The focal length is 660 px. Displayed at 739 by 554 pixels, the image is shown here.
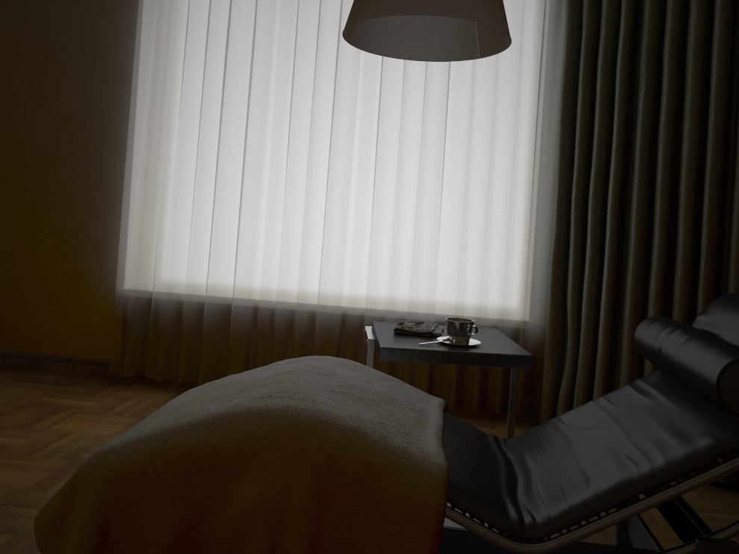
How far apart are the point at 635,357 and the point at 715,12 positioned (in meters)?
1.39

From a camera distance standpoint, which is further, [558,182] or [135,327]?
[135,327]

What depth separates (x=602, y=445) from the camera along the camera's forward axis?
5.26 ft

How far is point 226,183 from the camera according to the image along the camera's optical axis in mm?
3267

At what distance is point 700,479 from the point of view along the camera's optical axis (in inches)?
52.9

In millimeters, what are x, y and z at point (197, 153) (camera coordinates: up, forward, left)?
(618, 3240, 857)

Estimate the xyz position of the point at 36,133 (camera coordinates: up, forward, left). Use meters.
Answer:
(0.76, 3.44, 1.77)

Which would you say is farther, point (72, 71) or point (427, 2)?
point (72, 71)

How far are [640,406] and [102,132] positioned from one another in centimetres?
290

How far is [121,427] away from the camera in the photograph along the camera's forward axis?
277cm

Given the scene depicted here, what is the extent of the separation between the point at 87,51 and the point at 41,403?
1787 millimetres

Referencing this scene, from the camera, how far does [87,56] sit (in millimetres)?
3377

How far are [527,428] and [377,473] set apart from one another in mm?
1899

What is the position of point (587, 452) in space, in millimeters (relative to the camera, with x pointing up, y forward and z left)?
(-414, 1608, -518)

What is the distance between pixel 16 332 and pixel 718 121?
3.49 metres

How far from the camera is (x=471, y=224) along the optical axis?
3167mm

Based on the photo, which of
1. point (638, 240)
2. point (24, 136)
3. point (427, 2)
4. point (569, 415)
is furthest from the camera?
point (24, 136)

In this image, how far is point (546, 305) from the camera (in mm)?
3157

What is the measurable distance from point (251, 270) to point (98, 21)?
156cm

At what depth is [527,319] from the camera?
10.3 ft

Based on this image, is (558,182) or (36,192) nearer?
(558,182)

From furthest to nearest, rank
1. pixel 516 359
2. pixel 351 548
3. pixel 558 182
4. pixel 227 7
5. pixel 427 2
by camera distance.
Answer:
1. pixel 227 7
2. pixel 558 182
3. pixel 516 359
4. pixel 427 2
5. pixel 351 548

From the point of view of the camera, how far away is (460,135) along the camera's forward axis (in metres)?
3.14
